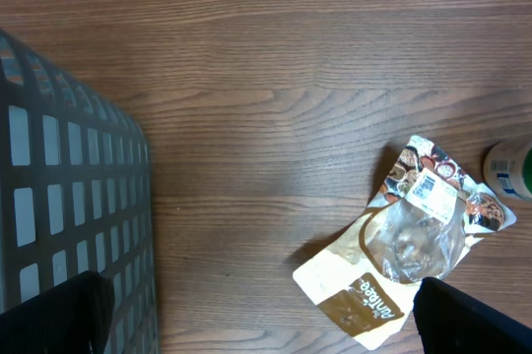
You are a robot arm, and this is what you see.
### Moving from the white label near 431,196 to the bottle near 529,162, does the horizontal pixel coordinate increase? Return JSON.
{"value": "yes"}

### Which side of the white label near 431,196, left or right, should a spoon go if it must sit between the white label near 431,196 and the bottle near 529,162 in the picture? Return JSON.
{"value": "right"}

